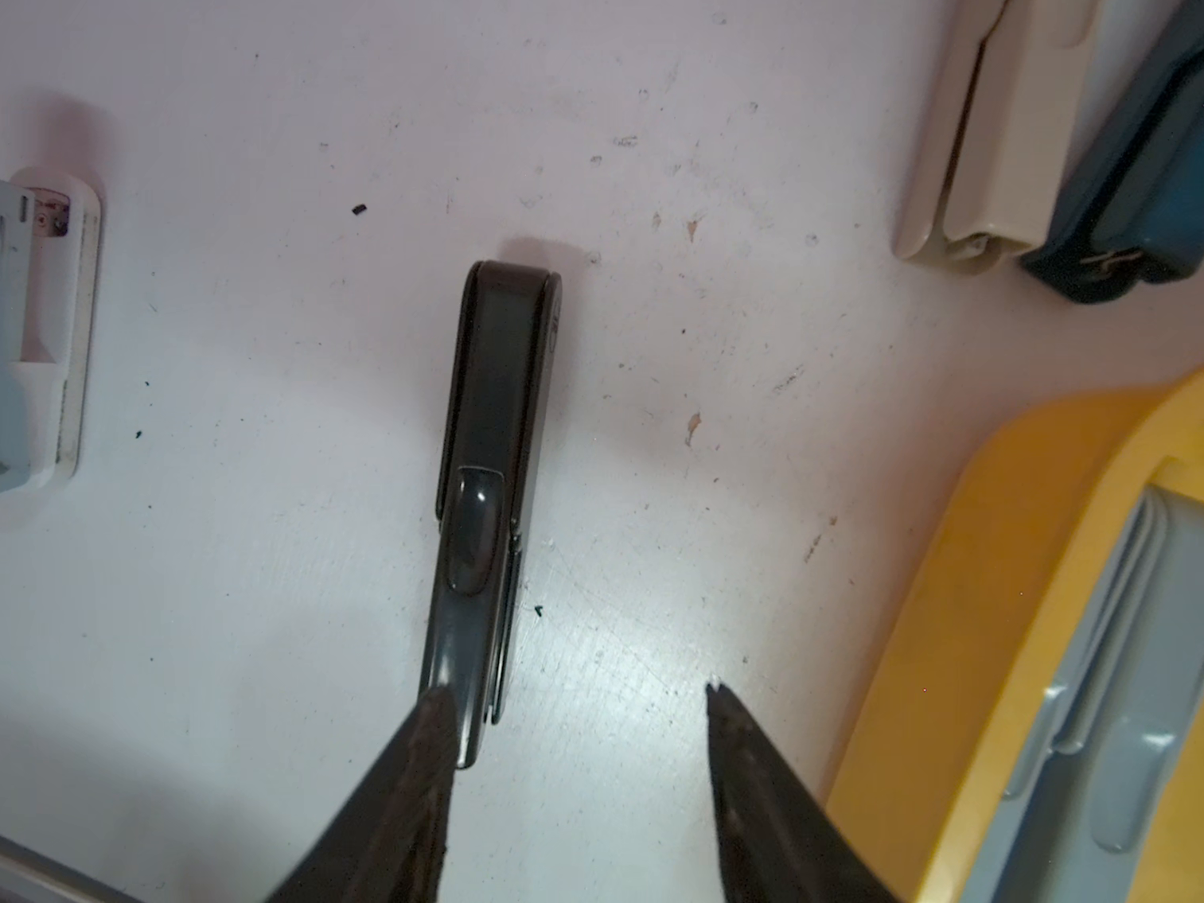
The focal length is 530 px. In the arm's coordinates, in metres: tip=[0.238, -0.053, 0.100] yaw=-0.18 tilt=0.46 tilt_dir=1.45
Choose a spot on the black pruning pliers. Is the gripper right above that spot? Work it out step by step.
Black pruning pliers: pixel (498, 444)
Going straight down, the gripper lands at: (578, 569)
Gap right in the image ≈ -0.023 m
Gap up in the image ≈ 0.043 m
Image right, in the arm's axes = (cos(yaw), sin(yaw)) = (cos(-0.18), sin(-0.18)) = (0.984, -0.179)
Image up, in the arm's axes = (-sin(yaw), cos(yaw)) = (0.179, 0.984)
Move = gap right × image right + gap up × image up = -0.023 × (0.984, -0.179) + 0.043 × (0.179, 0.984) = (-0.015, 0.046) m
Target = tip + move = (0.238, -0.053) + (-0.015, 0.046) = (0.223, -0.007) m
Distance to move = √((-0.015)² + 0.046²) = 0.048 m
Lined up (within 0.02 m)? 0.048 ≥ 0.02, so no
